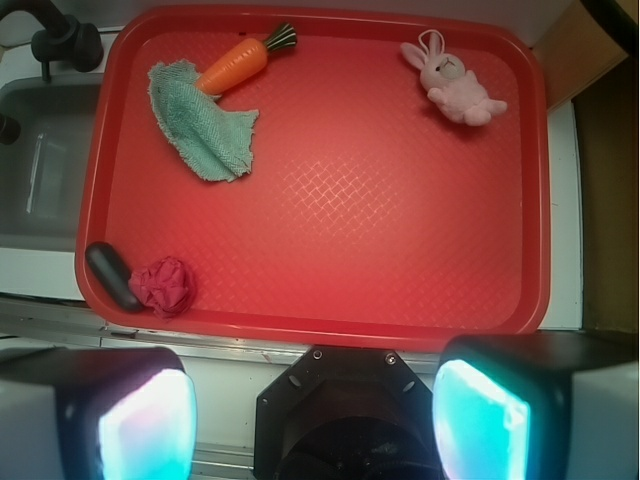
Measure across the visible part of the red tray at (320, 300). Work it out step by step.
Physical size ≈ 41.0 cm
Opposite edges: (89, 159), (547, 193)
Size in pixels = √((547 − 89)² + (193 − 159)²) = 459 px
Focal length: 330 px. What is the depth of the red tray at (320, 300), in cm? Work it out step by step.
Distance from the camera = focal length × physical size / size in pixels = 330 × 41.0 / 459 = 29.5 cm
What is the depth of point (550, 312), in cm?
28.4
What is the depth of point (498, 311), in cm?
28.1
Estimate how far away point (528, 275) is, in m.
0.28
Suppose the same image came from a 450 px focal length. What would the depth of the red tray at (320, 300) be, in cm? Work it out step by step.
Distance from the camera = focal length × physical size / size in pixels = 450 × 41.0 / 459 = 40.2 cm
